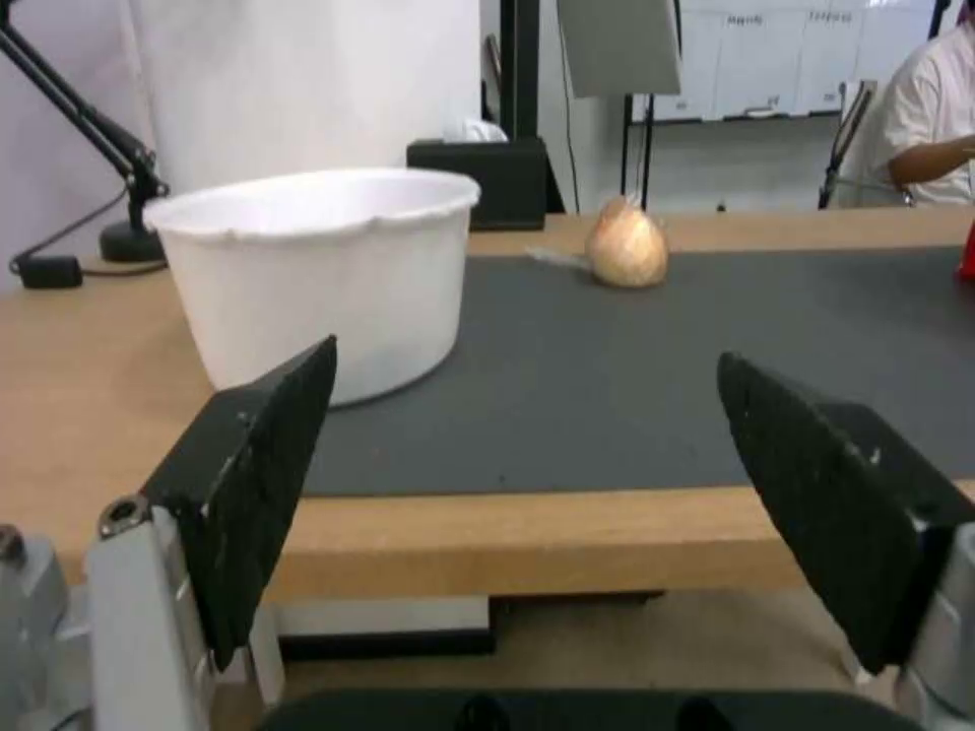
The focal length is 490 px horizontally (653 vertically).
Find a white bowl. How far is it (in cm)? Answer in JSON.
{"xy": [289, 262], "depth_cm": 27.8}
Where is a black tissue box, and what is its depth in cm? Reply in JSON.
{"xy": [509, 171], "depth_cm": 71.3}
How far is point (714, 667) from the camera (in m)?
1.114
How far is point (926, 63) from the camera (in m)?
1.754
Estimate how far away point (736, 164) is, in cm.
293.8
